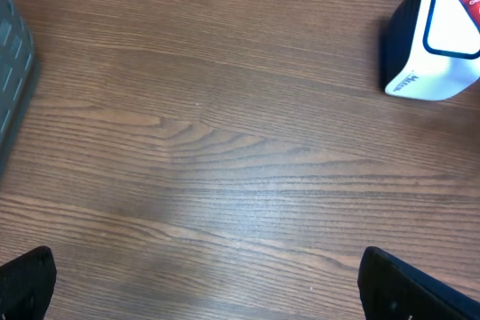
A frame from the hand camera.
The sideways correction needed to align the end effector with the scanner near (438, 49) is 265 millimetres to the right.
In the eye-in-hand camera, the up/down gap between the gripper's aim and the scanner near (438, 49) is 44 millimetres up.
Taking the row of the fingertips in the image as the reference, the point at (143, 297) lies below it.
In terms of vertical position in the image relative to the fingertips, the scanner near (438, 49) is further up.
